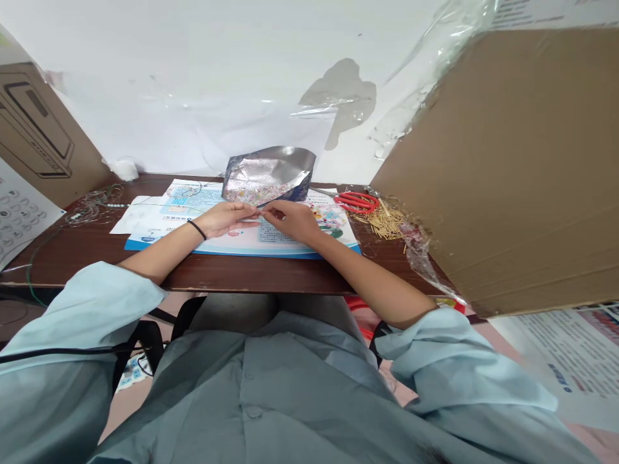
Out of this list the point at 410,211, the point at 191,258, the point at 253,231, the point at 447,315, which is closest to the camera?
the point at 447,315

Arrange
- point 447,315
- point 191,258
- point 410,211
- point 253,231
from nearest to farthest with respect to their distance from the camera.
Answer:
point 447,315
point 191,258
point 253,231
point 410,211

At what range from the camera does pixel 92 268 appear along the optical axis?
8.04 inches

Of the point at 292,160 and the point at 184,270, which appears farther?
the point at 292,160

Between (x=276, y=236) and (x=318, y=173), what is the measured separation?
0.953 feet

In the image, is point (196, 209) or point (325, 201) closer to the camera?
point (196, 209)

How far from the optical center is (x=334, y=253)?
13.21 inches

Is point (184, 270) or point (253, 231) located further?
point (253, 231)

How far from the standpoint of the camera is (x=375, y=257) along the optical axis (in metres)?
0.416

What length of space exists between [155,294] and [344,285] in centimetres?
28.0

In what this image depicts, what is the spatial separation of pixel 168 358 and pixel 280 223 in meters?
0.446

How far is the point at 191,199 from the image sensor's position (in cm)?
43.1

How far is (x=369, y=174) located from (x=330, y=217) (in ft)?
0.749

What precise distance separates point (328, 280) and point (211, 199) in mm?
343

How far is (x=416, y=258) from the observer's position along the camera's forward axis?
424 mm

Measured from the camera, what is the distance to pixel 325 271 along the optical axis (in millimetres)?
365

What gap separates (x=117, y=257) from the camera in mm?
287

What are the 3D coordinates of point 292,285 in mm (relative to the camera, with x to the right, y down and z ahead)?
(-27, 112, 325)

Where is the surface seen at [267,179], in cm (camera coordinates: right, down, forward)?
(-10.4, -17.2, 50.1)

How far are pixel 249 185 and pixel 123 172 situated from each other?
0.300m

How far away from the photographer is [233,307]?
42.2 centimetres

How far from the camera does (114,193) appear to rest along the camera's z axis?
0.391 m

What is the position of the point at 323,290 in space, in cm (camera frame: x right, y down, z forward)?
(2.0, 12.4, 33.6)
